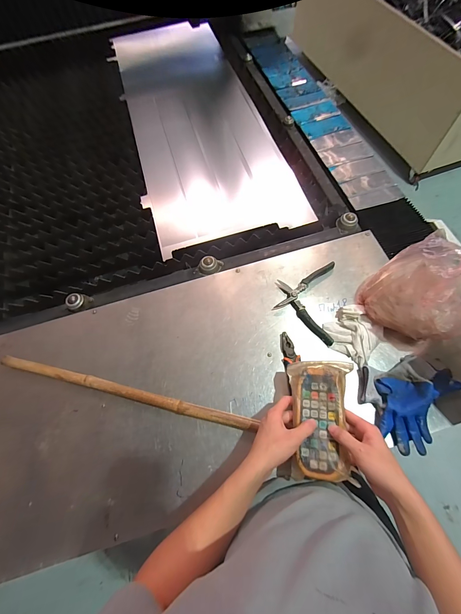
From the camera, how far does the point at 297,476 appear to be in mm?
485

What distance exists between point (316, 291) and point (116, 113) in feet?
3.19

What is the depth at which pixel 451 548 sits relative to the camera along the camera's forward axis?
35.8 cm

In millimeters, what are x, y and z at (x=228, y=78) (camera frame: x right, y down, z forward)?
(-6, -880, 1048)

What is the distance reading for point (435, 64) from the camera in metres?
1.40

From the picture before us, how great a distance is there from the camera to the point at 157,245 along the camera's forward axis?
2.600ft

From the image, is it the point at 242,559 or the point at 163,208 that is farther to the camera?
the point at 163,208

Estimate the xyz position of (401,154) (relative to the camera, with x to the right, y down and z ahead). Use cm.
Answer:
(109.9, -98.5, 175.5)

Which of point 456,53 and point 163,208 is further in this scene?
point 456,53

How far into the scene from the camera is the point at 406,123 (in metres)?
1.68

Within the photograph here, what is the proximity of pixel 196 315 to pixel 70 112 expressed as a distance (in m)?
0.95

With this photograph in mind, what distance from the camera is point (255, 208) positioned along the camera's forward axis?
80.9cm

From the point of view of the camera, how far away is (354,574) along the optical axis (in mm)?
277

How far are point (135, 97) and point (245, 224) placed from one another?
0.72 meters

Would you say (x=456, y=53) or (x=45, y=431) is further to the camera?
(x=456, y=53)

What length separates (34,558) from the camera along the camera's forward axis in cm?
50.1

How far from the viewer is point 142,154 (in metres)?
0.91

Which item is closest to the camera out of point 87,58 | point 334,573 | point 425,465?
point 334,573

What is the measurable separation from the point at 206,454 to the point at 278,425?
0.19 metres

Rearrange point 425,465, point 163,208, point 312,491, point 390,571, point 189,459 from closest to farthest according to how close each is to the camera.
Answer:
point 390,571 → point 312,491 → point 189,459 → point 163,208 → point 425,465

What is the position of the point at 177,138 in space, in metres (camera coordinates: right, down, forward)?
(-0.177, -0.567, 0.918)

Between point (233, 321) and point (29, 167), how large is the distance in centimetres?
89.8

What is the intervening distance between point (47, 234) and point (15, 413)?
0.51 m
